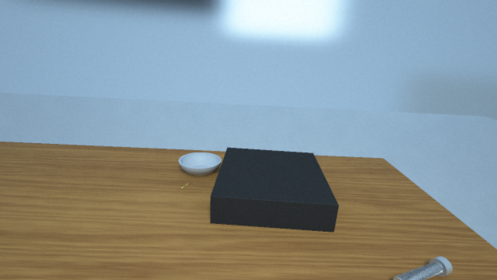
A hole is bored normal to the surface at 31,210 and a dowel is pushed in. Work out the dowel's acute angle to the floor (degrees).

90 deg.

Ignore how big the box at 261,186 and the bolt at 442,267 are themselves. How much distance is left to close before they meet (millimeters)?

119 millimetres.

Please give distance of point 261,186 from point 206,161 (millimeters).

240 millimetres.

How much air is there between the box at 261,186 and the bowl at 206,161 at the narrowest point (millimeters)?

10 millimetres.

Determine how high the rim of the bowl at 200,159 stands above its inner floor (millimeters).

26 millimetres.

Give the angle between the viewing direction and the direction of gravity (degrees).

71 deg.

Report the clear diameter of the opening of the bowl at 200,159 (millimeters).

94 millimetres.

